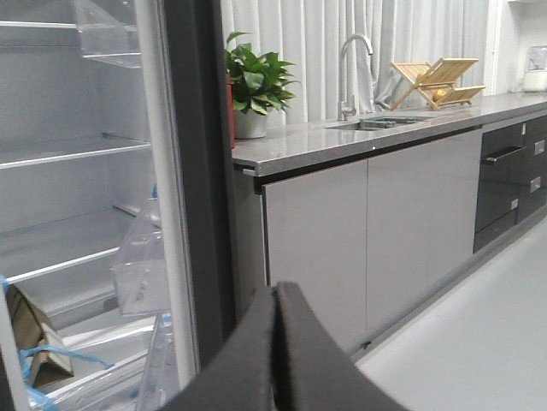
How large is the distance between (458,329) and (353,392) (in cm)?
194.7

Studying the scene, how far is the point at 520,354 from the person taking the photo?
1.605 metres

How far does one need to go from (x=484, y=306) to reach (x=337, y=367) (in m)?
2.138

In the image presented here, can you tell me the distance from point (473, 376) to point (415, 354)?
8.28 inches

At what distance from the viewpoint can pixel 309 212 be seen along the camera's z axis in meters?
1.299

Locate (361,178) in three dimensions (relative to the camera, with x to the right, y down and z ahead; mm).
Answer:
(295, -63, 1463)

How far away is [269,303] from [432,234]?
6.381 feet

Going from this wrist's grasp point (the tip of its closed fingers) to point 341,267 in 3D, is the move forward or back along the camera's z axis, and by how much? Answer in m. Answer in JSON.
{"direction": "forward", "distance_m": 1.329}

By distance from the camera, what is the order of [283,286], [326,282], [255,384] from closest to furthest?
[255,384], [283,286], [326,282]

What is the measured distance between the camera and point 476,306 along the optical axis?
6.383 ft

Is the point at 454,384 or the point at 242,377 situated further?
the point at 454,384

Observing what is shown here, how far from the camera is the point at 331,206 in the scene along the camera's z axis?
136.7 cm

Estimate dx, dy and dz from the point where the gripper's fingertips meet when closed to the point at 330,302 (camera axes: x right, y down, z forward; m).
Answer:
(0.181, 0.328, 1.305)

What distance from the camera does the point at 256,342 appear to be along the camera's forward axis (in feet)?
0.274

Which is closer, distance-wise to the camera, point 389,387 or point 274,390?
point 274,390

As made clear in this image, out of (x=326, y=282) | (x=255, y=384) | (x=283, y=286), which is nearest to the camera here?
(x=255, y=384)

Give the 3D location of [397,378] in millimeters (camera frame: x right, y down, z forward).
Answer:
(437, 657, 1523)

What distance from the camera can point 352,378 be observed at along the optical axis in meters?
0.072

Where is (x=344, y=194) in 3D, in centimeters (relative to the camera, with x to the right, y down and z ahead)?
(23.0, -0.6, 140.9)

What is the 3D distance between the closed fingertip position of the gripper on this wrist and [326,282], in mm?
1317

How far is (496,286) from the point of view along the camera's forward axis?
2.106m

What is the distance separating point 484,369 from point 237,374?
1.763 metres

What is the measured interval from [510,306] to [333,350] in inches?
85.57

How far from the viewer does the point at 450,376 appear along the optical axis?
4.994ft

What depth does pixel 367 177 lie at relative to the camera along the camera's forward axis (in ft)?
4.885

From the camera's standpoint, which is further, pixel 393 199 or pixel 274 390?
pixel 393 199
